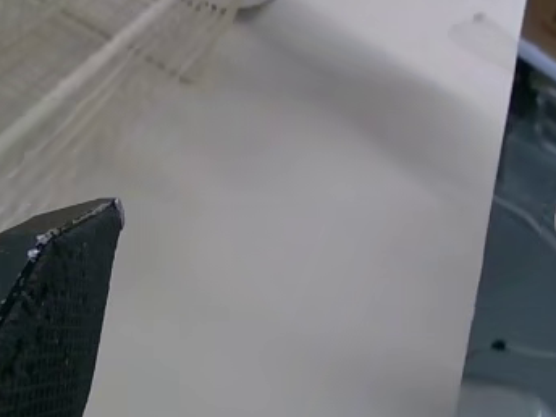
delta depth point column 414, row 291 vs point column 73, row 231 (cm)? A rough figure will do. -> 23 cm
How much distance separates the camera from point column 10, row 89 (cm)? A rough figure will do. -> 29 cm
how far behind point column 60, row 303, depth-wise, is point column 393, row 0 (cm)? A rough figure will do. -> 39 cm
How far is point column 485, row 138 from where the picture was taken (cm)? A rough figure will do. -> 41 cm
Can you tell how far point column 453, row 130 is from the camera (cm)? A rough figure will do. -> 40 cm
